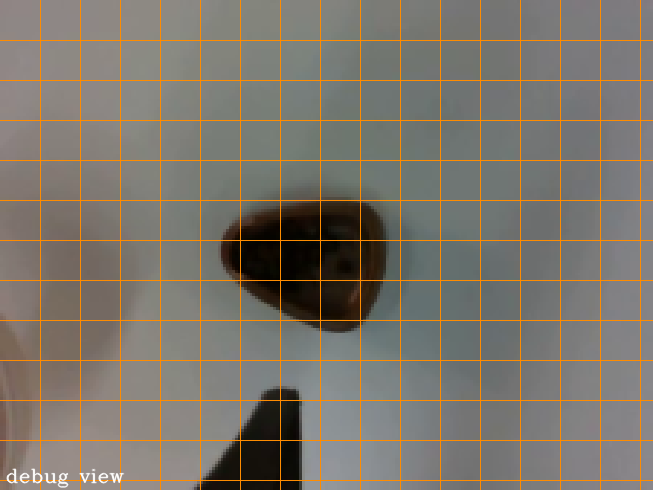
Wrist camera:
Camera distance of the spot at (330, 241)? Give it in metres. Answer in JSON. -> {"value_m": 0.364}
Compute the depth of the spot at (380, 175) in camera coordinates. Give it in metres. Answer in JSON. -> {"value_m": 0.375}
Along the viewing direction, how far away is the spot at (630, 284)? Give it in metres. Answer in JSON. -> {"value_m": 0.365}
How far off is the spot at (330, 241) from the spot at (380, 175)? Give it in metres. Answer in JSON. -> {"value_m": 0.052}
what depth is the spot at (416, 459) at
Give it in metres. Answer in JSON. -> {"value_m": 0.363}
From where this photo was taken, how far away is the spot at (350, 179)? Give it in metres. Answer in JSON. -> {"value_m": 0.376}
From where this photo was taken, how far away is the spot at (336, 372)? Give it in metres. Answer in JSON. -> {"value_m": 0.368}
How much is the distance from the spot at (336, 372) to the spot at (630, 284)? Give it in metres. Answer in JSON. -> {"value_m": 0.179}
